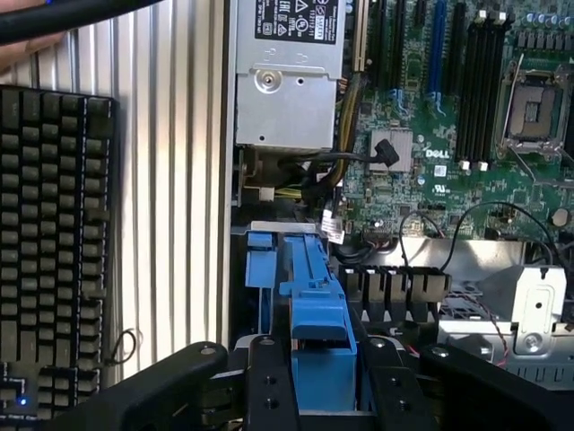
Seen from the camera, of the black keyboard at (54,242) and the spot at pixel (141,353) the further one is the spot at pixel (141,353).
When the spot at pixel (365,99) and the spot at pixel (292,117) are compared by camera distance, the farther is the spot at pixel (365,99).
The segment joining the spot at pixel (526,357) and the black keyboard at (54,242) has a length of 48.4 cm.
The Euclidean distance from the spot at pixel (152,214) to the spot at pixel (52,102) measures 14.4 cm.
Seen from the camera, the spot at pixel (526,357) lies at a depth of 33.6 cm.
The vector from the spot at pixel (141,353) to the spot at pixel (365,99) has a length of 38.9 cm.
